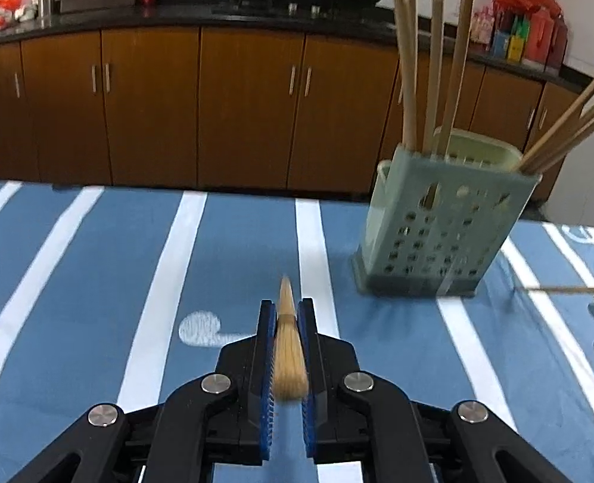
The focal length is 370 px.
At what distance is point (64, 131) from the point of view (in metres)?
1.244

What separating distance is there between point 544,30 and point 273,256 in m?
1.969

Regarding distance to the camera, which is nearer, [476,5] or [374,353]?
[374,353]

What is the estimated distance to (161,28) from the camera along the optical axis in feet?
3.545

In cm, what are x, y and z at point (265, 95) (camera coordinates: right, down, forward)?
(-11.7, -54.5, 130.3)

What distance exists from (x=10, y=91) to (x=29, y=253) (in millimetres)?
1347

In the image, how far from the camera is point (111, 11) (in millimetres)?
1226

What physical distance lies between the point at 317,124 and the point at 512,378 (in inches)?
50.59

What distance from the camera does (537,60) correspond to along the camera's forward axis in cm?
147.0

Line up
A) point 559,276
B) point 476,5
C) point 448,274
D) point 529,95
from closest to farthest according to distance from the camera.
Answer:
point 448,274 < point 559,276 < point 529,95 < point 476,5

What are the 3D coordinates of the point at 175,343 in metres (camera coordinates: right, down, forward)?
(-0.092, 0.078, 0.262)

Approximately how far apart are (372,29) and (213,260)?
1.275m

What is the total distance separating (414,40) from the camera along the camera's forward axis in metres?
0.170

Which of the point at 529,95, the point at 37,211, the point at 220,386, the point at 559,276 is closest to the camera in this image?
the point at 220,386

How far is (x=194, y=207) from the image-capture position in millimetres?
401

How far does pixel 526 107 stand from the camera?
143.3cm

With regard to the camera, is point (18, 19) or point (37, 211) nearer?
point (37, 211)

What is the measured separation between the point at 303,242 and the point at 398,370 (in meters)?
0.166

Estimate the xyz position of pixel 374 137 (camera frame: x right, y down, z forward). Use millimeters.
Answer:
(326, -431, 1473)

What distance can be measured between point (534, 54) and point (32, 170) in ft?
8.360

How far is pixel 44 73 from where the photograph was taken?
107.5 centimetres

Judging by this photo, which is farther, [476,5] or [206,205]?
[476,5]

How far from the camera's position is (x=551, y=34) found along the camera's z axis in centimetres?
137.7
